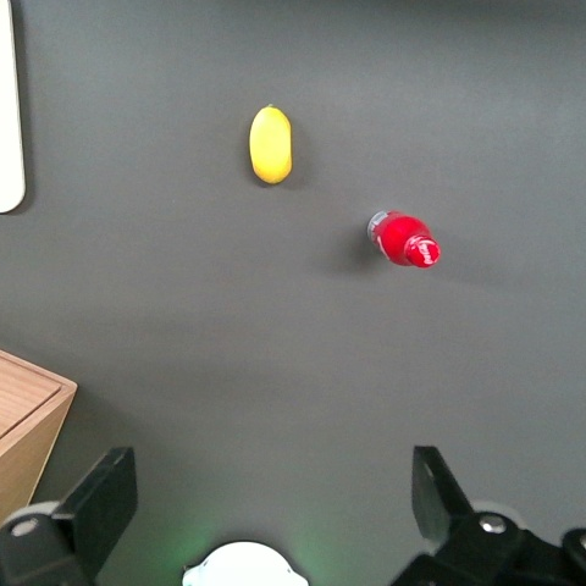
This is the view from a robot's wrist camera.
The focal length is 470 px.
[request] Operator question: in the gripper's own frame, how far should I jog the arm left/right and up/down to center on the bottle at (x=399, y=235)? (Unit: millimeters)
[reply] right by 105 millimeters and up by 71 millimeters
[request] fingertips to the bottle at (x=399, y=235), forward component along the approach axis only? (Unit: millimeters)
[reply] 308 millimeters
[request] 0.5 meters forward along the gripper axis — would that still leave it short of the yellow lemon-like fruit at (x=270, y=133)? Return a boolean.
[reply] false
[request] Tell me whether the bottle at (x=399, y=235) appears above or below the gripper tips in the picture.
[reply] above
